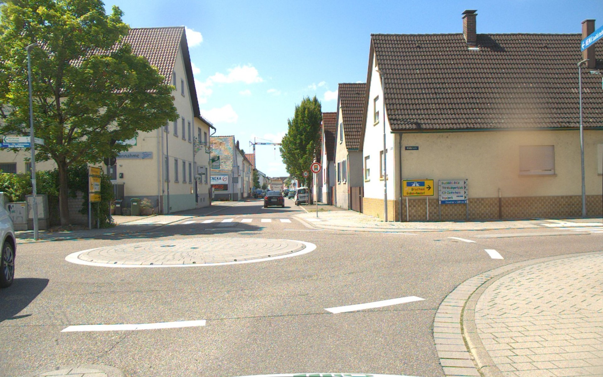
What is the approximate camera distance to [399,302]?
6.79 meters

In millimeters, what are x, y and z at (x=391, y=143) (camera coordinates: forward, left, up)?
(22844, -3827, 1809)

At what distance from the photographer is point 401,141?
2208 cm

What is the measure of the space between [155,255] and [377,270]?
4.92m

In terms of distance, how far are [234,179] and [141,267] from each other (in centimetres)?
6273

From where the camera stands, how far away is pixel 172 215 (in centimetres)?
3345

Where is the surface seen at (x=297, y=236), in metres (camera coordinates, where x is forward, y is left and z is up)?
(16.20, 0.27, -1.55)

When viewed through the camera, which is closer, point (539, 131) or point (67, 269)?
point (67, 269)

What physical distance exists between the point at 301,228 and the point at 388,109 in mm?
6697

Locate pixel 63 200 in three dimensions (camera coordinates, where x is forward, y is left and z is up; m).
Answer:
(21.01, 10.07, -0.59)

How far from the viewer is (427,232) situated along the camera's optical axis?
17.3 m

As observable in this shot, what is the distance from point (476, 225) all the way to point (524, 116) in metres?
6.23

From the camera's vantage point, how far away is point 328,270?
9.31m

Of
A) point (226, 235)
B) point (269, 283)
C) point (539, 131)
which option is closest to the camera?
point (269, 283)

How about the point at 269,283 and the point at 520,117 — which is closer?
the point at 269,283

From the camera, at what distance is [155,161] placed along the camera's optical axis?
1359 inches

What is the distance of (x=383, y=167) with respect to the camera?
82.6 ft

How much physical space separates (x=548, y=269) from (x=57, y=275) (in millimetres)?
8862

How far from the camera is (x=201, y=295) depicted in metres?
7.33

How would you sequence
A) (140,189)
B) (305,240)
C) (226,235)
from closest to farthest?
(305,240) < (226,235) < (140,189)

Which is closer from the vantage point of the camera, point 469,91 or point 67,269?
point 67,269

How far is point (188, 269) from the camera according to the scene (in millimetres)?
9378

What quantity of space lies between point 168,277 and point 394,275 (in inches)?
153
